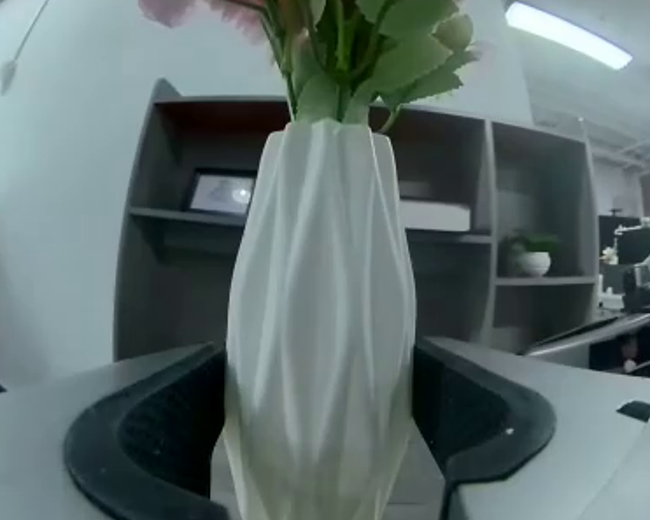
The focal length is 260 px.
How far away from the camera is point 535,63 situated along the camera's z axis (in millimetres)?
542

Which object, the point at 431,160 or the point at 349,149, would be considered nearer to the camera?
the point at 349,149

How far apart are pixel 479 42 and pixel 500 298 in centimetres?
68.5

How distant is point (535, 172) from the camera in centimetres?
52.6

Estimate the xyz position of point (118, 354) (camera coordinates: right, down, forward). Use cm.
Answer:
(-36.9, 18.6, 40.3)

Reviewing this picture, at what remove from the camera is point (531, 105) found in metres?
0.541

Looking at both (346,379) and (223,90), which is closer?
(346,379)

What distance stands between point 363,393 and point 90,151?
0.858m

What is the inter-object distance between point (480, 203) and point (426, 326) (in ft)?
0.877

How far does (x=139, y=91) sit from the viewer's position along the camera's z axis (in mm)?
534

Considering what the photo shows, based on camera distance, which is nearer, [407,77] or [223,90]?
[407,77]

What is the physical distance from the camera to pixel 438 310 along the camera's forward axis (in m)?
0.534

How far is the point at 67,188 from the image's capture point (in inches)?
20.95

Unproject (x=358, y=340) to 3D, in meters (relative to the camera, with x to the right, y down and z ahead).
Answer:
(0.011, 0.028, 0.091)

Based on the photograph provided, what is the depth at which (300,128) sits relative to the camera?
92mm

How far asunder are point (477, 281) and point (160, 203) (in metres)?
0.611

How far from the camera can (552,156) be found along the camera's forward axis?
462 mm

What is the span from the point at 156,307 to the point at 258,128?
431mm

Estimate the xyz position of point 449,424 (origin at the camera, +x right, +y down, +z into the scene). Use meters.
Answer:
(0.045, 0.061, 0.087)

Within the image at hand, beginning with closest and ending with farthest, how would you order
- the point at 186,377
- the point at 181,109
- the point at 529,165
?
1. the point at 186,377
2. the point at 181,109
3. the point at 529,165

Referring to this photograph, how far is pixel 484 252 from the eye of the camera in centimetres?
41.5

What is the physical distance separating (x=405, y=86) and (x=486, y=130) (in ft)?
1.408

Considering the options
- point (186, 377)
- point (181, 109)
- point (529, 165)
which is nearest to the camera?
point (186, 377)
